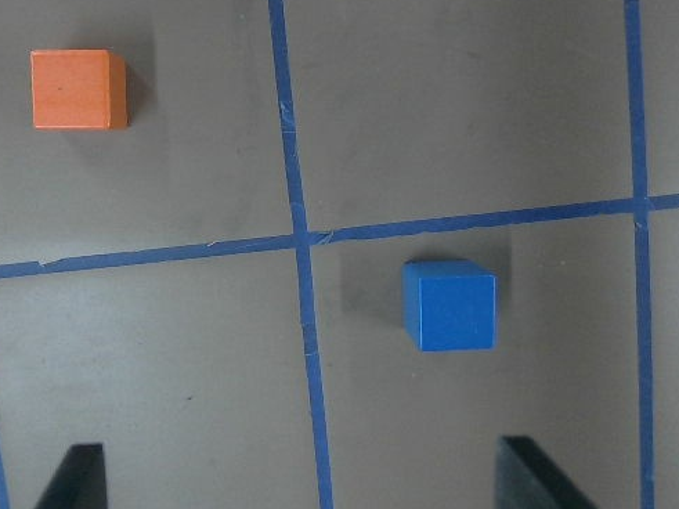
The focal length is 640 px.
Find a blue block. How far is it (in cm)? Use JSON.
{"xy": [447, 295], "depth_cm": 40.9}
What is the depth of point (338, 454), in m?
0.476
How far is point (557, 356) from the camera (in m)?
0.461
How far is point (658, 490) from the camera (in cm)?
47.1
